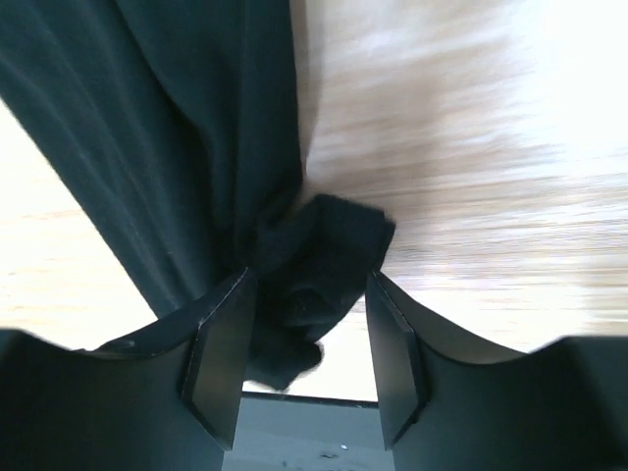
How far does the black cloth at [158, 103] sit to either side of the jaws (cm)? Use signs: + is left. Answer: +5.3
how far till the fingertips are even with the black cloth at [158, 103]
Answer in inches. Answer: 1.6
